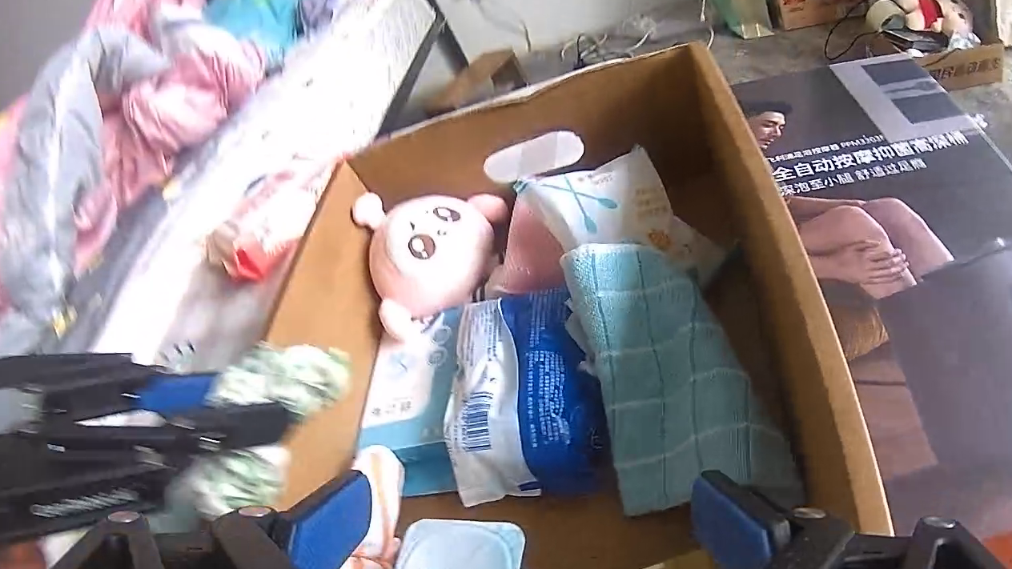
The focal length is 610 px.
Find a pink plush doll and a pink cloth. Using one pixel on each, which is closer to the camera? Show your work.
Pink plush doll: pixel (434, 247), depth ≈ 42.9 cm
Pink cloth: pixel (171, 110), depth ≈ 107.0 cm
Compare the depths: 42.9 < 107.0
Answer: pink plush doll
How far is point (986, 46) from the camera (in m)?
0.975
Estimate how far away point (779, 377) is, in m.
0.294
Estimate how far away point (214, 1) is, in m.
1.359
